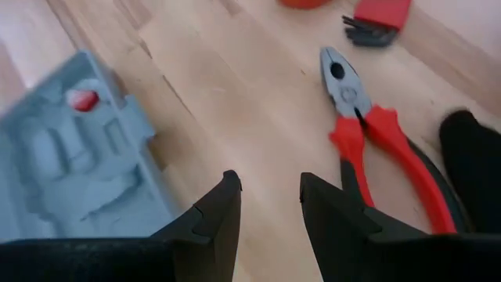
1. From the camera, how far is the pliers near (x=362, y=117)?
16.3 centimeters
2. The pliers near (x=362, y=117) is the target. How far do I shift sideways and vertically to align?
right: 6.3 centimeters / up: 1.3 centimeters
